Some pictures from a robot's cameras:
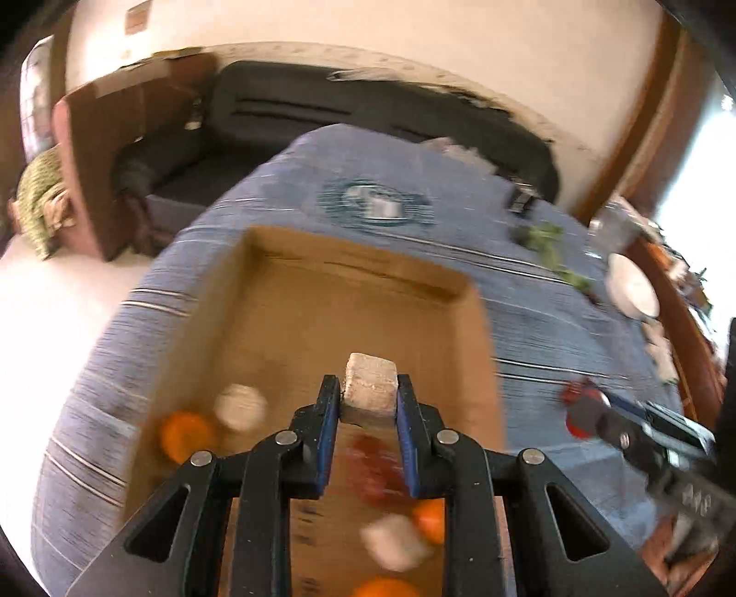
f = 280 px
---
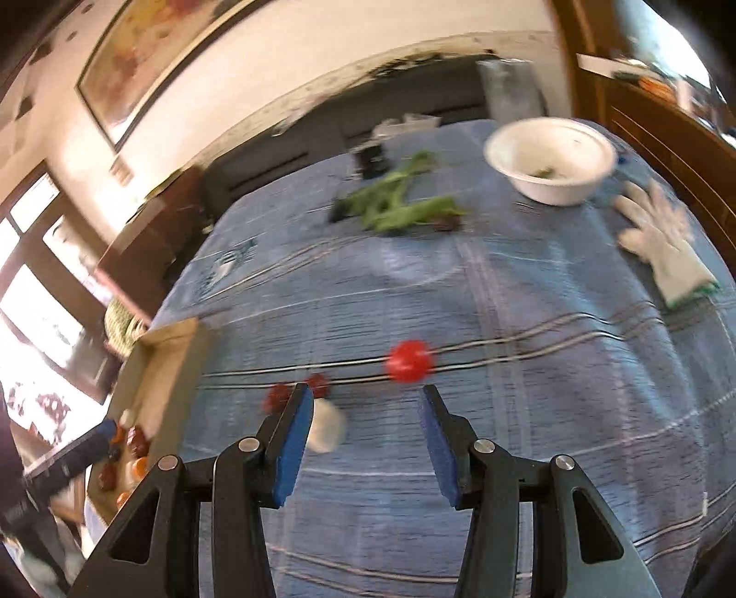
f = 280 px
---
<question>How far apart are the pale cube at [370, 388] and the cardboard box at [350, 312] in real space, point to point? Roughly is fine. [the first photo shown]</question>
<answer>125 mm</answer>
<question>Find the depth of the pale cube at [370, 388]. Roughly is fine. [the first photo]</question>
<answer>108 mm</answer>
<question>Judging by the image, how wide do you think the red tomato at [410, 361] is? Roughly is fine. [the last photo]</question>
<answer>33 mm</answer>
